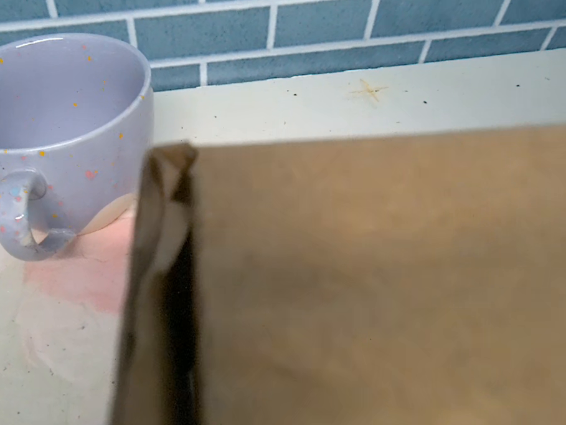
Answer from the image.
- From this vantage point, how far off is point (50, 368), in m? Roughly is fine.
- Approximately 0.19 meters.
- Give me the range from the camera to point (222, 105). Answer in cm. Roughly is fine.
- Approximately 37 centimeters.
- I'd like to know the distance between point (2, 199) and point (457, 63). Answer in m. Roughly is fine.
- Approximately 0.41 meters.
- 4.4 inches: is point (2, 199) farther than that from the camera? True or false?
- True.
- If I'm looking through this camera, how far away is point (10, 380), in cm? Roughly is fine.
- Approximately 18 centimeters.
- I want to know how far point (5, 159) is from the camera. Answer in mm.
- Approximately 180 millimeters.
